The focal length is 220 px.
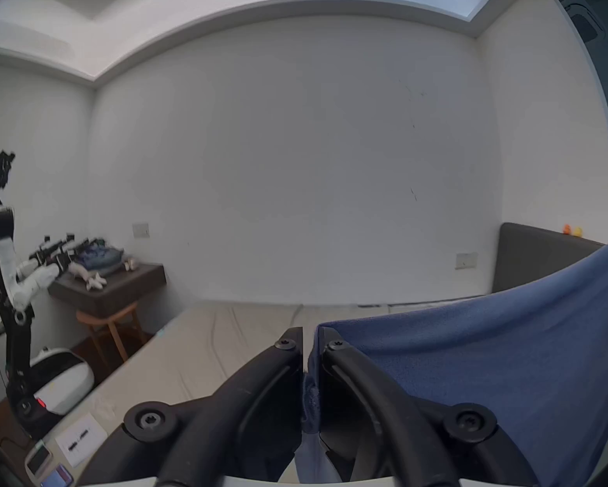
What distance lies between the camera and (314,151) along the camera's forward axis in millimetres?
1120

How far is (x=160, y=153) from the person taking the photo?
47.20 inches

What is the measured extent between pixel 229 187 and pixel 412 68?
1.321m

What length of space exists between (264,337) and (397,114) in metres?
1.370

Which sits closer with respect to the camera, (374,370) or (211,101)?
(374,370)

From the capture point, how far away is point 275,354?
0.085m

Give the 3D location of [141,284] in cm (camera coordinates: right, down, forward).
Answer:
(-102.4, 26.7, 115.0)

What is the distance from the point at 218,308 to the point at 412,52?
6.569 feet

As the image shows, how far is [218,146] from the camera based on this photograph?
1.160m

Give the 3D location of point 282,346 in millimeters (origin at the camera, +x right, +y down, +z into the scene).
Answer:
(-10, 45, 90)

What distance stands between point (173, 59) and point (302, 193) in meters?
1.431

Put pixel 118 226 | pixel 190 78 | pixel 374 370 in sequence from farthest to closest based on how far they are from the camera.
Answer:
pixel 118 226, pixel 190 78, pixel 374 370

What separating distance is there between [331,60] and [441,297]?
1604mm

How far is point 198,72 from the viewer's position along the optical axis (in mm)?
1062

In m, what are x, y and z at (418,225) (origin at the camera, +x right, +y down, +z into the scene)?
(0.646, -0.098, 1.146)

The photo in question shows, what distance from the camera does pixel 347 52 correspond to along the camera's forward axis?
967 mm

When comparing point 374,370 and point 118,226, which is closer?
point 374,370

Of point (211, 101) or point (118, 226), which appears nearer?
point (211, 101)

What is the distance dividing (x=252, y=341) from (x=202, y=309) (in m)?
0.469

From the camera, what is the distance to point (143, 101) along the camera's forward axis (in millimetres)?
1127

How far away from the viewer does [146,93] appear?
1112mm

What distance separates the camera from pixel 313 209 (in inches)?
46.71

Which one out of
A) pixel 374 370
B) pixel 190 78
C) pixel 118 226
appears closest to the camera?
pixel 374 370
